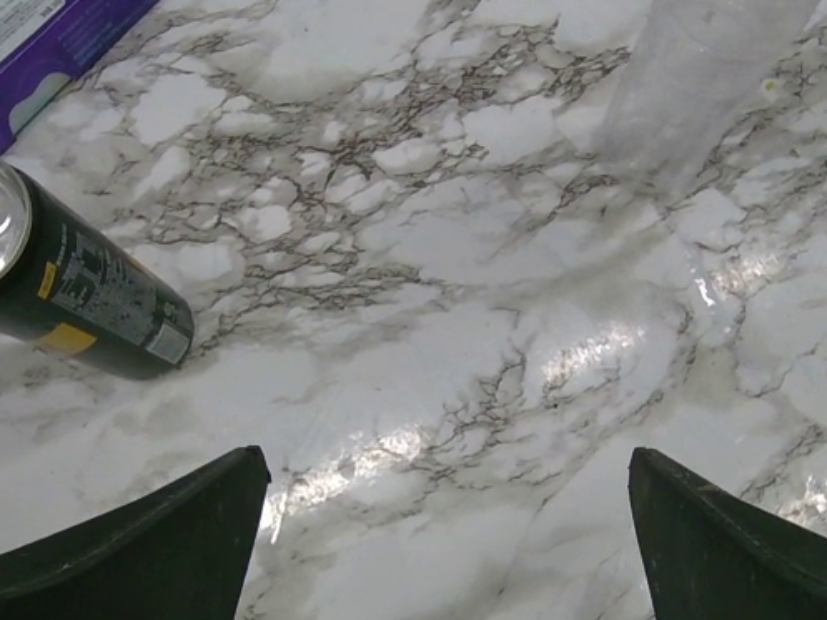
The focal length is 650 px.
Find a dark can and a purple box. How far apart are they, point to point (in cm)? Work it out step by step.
Dark can: pixel (25, 271), depth ~ 22.8 cm
Purple box: pixel (29, 32), depth ~ 35.7 cm
Offset in the image plane ~ 17.7 cm
Depth offset = 35.7 - 22.8 = 12.9 cm
Distance = sqrt(offset in the image plane**2 + depth offset**2) = sqrt(17.7**2 + 12.9**2) = 21.9 cm
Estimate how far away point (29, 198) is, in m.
0.23
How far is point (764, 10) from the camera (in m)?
0.26
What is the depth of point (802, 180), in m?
0.41
